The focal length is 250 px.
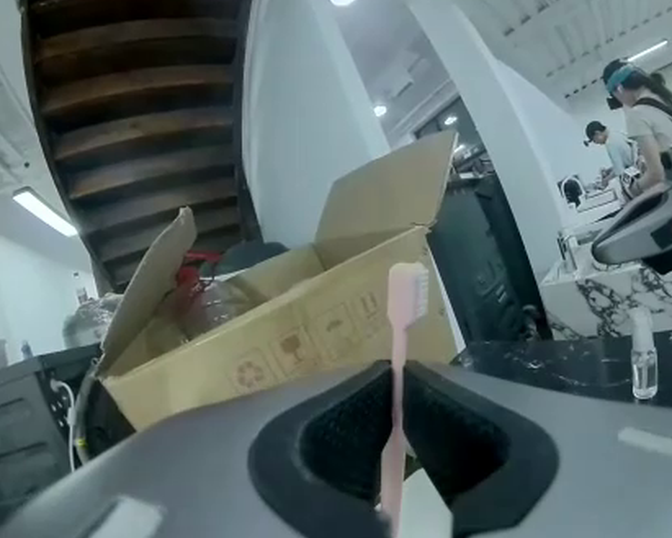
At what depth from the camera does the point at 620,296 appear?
417mm

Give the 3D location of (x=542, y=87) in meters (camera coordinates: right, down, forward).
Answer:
(3.107, -2.877, 2.394)

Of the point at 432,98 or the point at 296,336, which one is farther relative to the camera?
the point at 432,98

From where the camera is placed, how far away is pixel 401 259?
0.377 metres

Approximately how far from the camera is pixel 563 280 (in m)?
0.585

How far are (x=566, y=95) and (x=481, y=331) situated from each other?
548.6 centimetres

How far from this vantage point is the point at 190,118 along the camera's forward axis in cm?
127.5

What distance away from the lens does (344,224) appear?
0.711 metres

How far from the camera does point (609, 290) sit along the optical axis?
445 millimetres

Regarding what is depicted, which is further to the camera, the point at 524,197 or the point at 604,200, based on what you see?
the point at 604,200

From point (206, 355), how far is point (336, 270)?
0.184m

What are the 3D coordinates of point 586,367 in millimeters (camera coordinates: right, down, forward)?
(331, 148, 222)

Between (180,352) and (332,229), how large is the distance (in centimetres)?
58.1

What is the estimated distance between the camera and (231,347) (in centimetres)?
27.9

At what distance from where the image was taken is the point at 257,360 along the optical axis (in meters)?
0.290

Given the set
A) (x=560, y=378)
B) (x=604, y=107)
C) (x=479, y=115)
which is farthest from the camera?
(x=604, y=107)

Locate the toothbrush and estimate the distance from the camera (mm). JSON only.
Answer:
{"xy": [398, 373], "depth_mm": 108}

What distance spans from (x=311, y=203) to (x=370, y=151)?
1.673 ft
